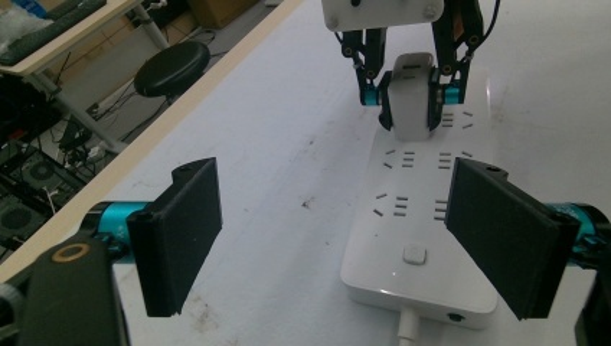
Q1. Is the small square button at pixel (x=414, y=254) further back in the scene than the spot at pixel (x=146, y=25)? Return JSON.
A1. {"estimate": false}

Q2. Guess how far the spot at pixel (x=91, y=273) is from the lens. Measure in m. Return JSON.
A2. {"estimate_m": 0.057}

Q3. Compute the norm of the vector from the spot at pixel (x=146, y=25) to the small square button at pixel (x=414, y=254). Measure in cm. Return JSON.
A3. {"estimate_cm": 186.8}

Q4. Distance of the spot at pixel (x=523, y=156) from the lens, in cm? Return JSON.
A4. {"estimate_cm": 24.1}

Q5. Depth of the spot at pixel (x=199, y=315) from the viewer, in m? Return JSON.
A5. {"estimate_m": 0.237}

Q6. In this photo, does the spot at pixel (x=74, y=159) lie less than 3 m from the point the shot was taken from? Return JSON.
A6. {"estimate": true}

